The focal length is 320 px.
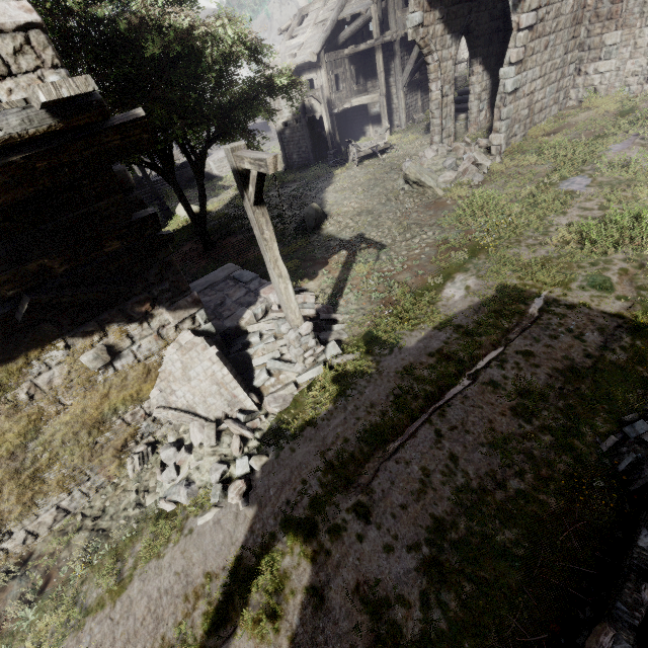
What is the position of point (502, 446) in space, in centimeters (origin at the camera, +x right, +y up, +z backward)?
(279, -191, -506)

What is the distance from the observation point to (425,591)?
4.08 m

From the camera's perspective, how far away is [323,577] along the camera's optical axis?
177 inches

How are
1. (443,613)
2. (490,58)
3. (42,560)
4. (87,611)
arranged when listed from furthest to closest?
(490,58), (42,560), (87,611), (443,613)

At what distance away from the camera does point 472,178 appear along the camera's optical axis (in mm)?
12250

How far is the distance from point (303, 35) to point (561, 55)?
16164 mm

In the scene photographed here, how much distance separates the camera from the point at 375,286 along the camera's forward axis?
928 centimetres

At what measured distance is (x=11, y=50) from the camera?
4.16 metres

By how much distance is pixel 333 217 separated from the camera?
13961 millimetres

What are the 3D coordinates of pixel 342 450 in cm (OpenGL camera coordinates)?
(34, -227, -582)

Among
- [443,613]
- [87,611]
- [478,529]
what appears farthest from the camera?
[87,611]

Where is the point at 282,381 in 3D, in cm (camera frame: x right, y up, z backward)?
(-94, -131, -743)

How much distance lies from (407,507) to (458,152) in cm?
1363

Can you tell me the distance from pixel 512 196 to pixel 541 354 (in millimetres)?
6761

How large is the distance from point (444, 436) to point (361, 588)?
2.51 meters

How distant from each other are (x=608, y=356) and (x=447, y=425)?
3057 mm

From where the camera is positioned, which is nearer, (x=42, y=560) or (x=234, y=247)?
(x=42, y=560)

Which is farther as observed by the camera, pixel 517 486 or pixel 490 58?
pixel 490 58

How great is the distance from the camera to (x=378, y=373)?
6.84 m

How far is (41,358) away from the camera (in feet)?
17.8

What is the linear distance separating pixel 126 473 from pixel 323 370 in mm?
4771

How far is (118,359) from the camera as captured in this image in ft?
20.5

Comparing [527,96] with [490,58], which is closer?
[527,96]
